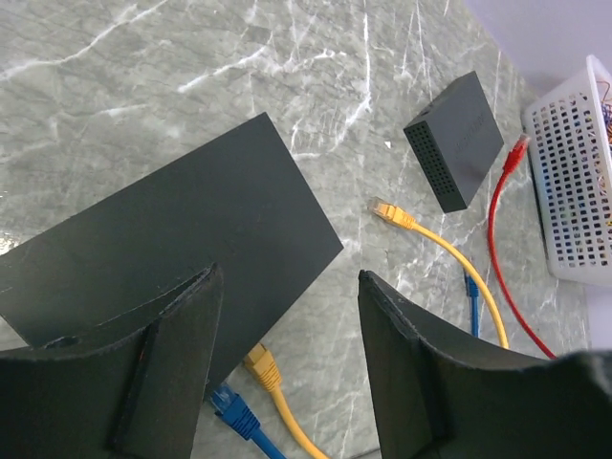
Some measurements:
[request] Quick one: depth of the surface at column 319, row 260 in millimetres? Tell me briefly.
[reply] The distance between the lens and the surface at column 319, row 260 is 230 mm.
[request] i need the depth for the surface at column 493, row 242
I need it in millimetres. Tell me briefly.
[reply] The range from the camera to the surface at column 493, row 242 is 455 mm.
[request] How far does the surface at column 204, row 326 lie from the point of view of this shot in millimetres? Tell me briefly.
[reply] The estimated depth of the surface at column 204, row 326 from the camera is 124 mm.
